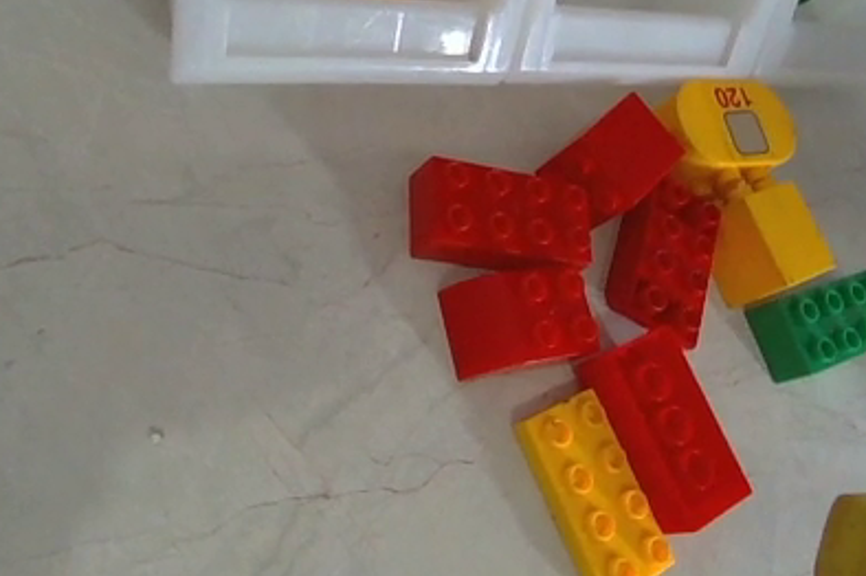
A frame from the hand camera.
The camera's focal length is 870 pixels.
Were the green lego located at (827, 322) exchanged with an item placed at the very middle of the picture, in which direction, left or right, would the green lego located at (827, 322) be carried?
Answer:
left
Which side of the photo is the green lego located at (827, 322) on, left or right?
Answer:
right
